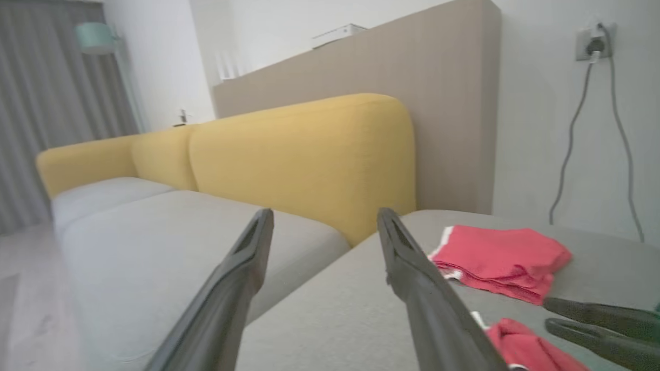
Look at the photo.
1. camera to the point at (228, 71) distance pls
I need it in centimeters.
174.2
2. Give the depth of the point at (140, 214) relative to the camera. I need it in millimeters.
944
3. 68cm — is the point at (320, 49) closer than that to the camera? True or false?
False
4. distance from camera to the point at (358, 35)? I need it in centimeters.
92.0
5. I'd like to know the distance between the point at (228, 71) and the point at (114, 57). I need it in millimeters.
2063
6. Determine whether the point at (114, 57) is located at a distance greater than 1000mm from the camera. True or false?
True
